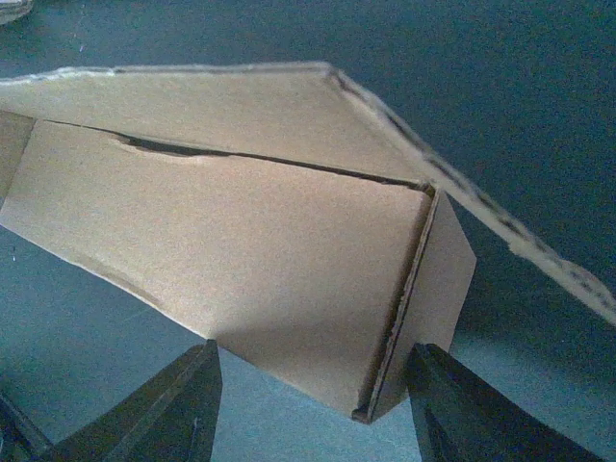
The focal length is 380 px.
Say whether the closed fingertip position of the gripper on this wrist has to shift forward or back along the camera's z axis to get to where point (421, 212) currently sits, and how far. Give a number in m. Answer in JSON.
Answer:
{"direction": "back", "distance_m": 0.018}

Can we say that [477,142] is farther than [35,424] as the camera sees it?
No

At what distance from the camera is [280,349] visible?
0.086 metres

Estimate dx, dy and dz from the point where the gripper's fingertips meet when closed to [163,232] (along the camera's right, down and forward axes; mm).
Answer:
(-44, -33, 15)

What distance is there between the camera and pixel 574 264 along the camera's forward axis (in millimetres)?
135

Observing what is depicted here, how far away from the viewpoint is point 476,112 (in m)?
0.158

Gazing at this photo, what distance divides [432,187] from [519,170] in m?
0.092

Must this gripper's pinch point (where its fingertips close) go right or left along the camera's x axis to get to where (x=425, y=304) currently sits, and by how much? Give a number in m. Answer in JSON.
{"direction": "right", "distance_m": 0.026}

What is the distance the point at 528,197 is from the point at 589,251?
2.8 cm

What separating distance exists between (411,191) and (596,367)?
108mm

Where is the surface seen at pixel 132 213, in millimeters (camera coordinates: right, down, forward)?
(-54, -6, 119)

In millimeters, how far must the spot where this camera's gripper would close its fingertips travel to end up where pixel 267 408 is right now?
116

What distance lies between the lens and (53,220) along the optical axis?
14.0 cm

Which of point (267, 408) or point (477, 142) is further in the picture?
point (267, 408)

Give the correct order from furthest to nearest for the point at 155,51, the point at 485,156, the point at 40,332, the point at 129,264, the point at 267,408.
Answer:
the point at 40,332
the point at 155,51
the point at 267,408
the point at 485,156
the point at 129,264

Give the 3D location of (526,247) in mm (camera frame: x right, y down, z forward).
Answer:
(85, 6, 144)

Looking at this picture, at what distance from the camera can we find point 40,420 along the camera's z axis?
0.295 metres

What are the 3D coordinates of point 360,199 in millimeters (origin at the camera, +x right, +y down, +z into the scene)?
(12, -7, 84)

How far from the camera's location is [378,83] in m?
0.182

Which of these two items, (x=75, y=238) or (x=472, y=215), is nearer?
(x=75, y=238)

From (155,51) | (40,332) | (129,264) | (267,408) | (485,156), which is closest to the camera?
(129,264)

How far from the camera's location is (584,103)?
0.457ft

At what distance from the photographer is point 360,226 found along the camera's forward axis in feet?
0.271

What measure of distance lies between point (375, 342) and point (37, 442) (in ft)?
1.119

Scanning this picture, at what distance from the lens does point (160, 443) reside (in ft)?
0.204

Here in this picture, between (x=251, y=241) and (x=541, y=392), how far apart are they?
12.2 centimetres

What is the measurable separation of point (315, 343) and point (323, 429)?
0.116 metres
